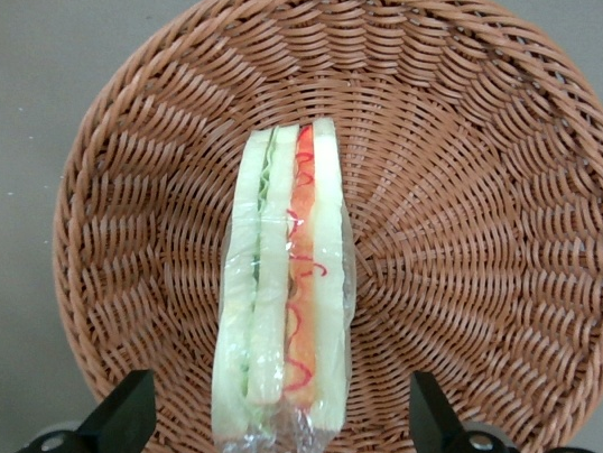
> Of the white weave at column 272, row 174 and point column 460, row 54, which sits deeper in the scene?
Not found.
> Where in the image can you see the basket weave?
column 484, row 245
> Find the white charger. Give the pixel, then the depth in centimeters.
No white charger in view.
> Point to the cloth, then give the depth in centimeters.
Not found.
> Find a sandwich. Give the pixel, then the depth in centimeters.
column 283, row 301, 16.9 cm
